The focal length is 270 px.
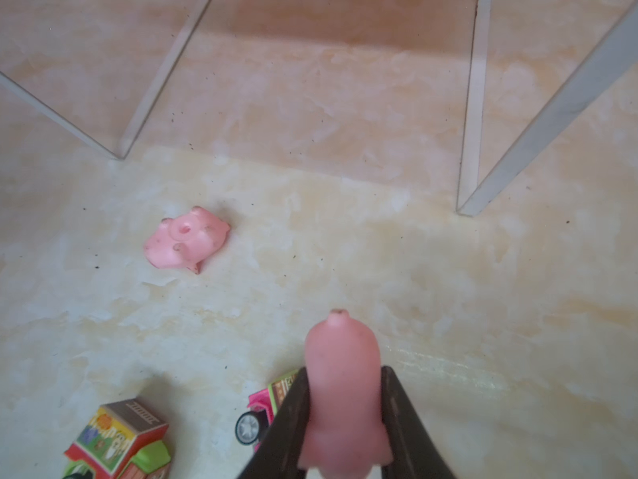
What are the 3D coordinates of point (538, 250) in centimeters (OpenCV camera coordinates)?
(14.4, 0.7, 16.2)

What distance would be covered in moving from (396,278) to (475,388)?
73 mm

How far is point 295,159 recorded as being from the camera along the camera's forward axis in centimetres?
21.3

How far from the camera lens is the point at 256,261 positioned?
195 mm

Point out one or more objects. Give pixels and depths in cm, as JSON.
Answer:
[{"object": "pink pig", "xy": [343, 385], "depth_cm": 7.9}]

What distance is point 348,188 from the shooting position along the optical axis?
19.8 cm

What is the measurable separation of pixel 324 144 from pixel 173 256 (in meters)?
0.130

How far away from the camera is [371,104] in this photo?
21.6cm

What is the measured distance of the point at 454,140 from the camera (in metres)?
0.194

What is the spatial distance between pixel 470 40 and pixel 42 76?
16.45 inches

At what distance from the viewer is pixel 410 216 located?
184 millimetres

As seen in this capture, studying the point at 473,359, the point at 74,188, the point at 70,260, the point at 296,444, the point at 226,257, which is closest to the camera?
the point at 296,444

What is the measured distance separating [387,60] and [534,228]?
0.575 feet

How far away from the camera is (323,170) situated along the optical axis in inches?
8.12

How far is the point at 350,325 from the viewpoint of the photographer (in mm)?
86

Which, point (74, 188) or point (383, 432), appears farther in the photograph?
point (74, 188)

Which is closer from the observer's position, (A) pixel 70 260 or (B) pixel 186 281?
(B) pixel 186 281

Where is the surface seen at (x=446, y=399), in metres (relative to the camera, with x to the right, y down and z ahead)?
(0.073, 0.085, 0.151)
